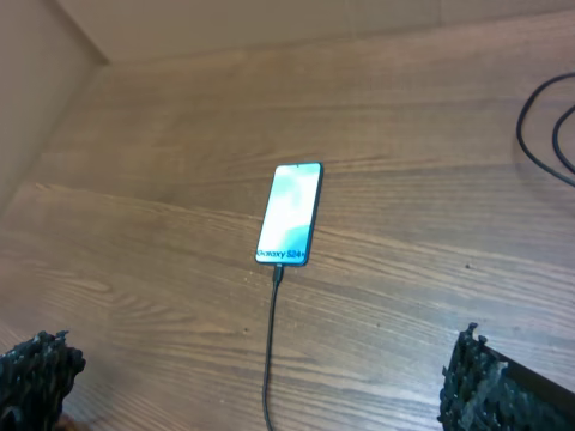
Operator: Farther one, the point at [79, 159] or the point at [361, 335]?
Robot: The point at [79, 159] lies farther out.
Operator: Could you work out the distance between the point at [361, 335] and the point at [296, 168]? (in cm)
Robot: ~25.9 cm
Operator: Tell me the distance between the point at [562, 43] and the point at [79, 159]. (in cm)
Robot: 89.0 cm or so.
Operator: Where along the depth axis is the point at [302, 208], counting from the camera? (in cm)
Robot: That's 54.5 cm.
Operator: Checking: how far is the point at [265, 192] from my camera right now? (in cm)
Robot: The camera is 59.3 cm from the point at [265, 192].
